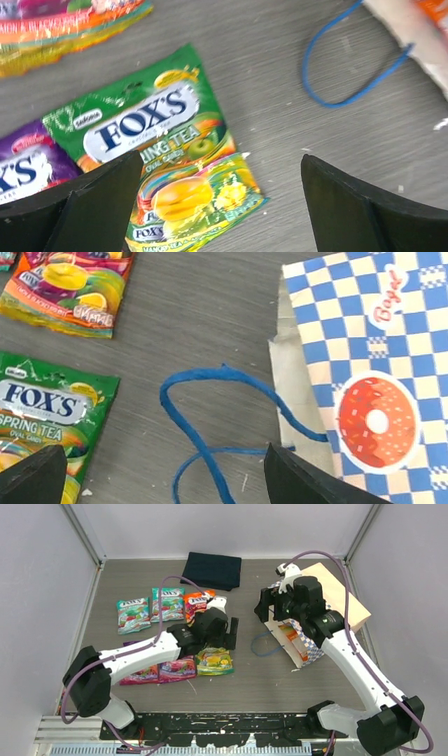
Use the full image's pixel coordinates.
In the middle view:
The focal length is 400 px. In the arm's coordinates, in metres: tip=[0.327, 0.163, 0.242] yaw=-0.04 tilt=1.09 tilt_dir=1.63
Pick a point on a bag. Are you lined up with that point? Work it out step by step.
Bag: at (418, 381)
Spot straight below the gripper: (213, 476)
Gap right in the picture ~ 0.119 m
Gap up in the picture ~ 0.041 m
Picture right, in the arm's axes = (cos(yaw), sin(yaw)) = (cos(-0.04), sin(-0.04)) = (0.999, -0.040)
Picture up, in the arm's axes = (-sin(yaw), cos(yaw)) = (0.040, 0.999)
Move = gap right * picture right + gap up * picture up = 0.119 * (0.999, -0.040) + 0.041 * (0.040, 0.999) = (0.121, 0.036) m
Goal = tip + move = (0.327, 0.163) + (0.121, 0.036) = (0.448, 0.199) m
Distance to move = sqrt(0.121**2 + 0.036**2) = 0.126 m
Lined up (within 0.02 m)? 0.126 >= 0.02, so no
